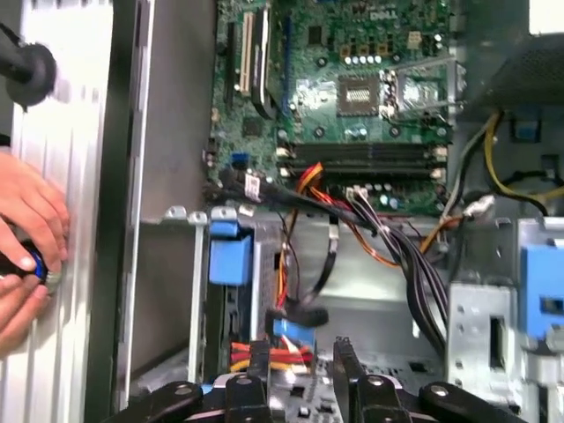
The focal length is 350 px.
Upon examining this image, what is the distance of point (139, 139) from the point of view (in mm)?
230

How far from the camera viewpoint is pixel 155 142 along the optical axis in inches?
11.17

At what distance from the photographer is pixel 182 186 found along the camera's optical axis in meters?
0.330

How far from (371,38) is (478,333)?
29.0cm

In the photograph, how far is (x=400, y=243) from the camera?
27.5 cm

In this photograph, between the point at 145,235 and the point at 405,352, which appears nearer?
the point at 145,235

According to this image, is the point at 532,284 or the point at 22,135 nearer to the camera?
the point at 532,284

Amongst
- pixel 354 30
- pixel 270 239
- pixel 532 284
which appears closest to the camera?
pixel 532 284

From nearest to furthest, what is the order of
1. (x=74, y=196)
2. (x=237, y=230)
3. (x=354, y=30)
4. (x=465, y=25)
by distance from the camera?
1. (x=237, y=230)
2. (x=465, y=25)
3. (x=354, y=30)
4. (x=74, y=196)

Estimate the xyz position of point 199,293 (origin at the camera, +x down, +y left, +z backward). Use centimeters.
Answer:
(5.1, 5.3, -23.0)

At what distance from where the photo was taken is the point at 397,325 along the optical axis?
1.143ft

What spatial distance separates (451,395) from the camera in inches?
4.08

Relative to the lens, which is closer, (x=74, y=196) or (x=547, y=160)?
(x=547, y=160)

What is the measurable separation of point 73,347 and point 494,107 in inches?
20.64

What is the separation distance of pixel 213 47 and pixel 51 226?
281 mm

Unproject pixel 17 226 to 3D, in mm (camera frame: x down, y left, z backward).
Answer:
(13, 300, -394)

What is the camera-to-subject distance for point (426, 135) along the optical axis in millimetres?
336

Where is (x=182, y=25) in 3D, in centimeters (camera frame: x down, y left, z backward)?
(-17.4, 9.0, -31.9)

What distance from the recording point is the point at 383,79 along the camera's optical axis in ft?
1.134

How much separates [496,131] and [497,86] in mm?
60

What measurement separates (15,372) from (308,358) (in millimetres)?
424

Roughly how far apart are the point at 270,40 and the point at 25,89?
35.8cm

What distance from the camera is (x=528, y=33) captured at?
0.200 m
